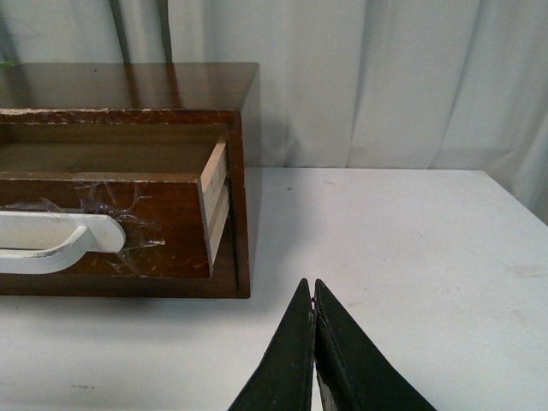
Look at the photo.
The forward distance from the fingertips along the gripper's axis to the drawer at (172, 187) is four inches.
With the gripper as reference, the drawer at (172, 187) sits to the left.
